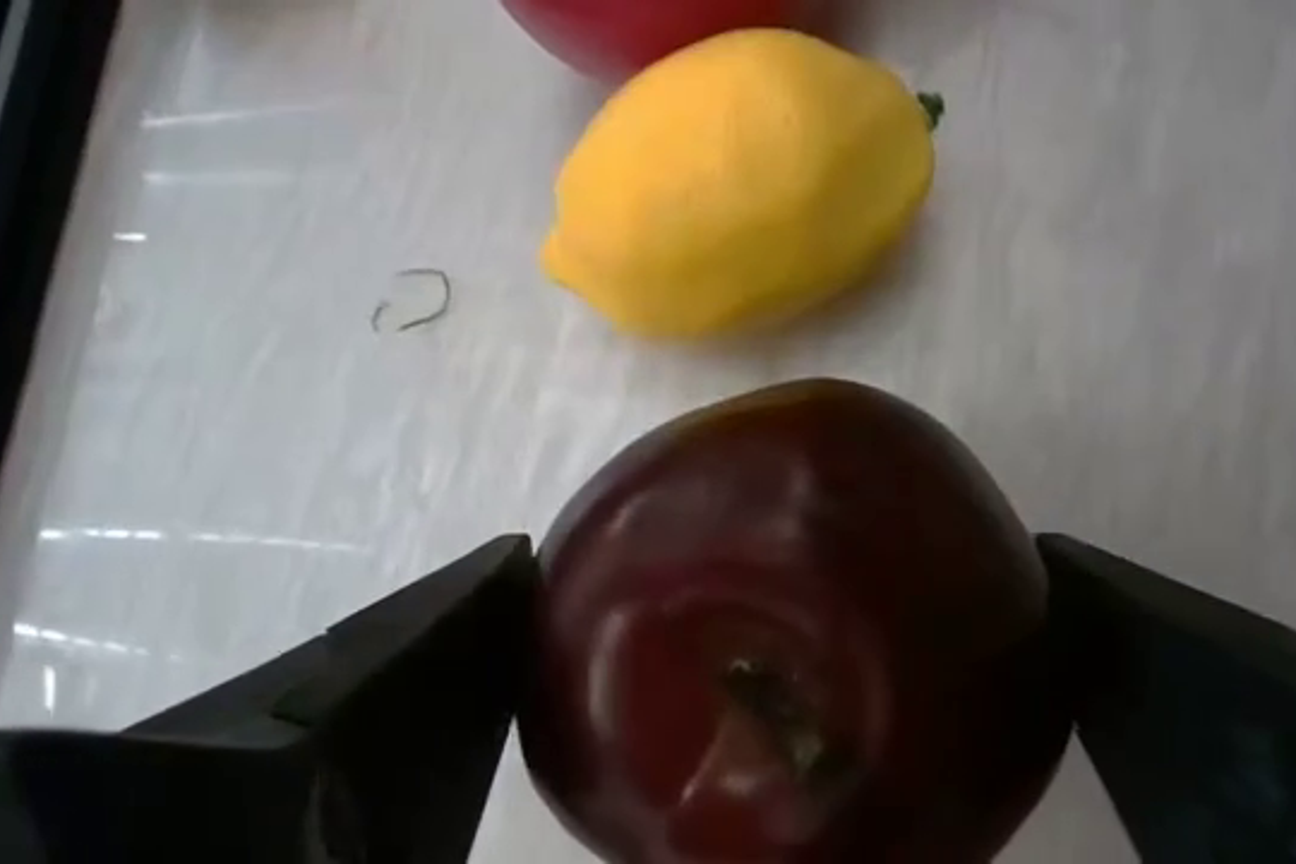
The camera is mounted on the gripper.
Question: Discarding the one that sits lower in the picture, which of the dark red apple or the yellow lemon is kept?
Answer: the yellow lemon

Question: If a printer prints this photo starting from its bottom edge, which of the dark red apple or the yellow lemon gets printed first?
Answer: the dark red apple

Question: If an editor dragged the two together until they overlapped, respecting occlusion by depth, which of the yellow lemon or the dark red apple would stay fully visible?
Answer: the dark red apple

